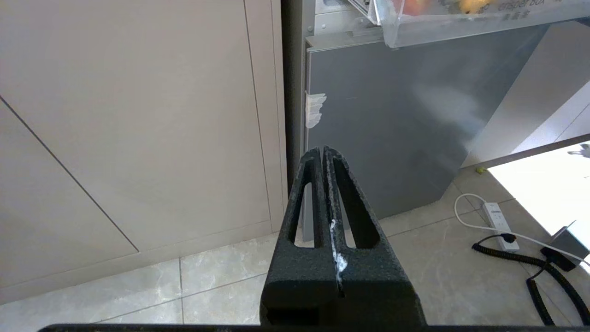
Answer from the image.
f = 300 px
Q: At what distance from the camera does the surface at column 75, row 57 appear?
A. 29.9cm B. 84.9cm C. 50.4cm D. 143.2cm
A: C
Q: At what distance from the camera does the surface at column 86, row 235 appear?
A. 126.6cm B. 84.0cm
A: B
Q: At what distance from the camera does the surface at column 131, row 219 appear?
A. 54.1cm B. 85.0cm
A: B
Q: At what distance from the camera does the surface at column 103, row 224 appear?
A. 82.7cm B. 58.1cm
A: A
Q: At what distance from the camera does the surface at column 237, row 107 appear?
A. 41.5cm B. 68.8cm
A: B
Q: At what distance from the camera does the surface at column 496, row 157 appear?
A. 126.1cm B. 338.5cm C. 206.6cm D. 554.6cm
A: A
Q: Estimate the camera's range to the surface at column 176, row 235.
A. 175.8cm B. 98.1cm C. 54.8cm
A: B
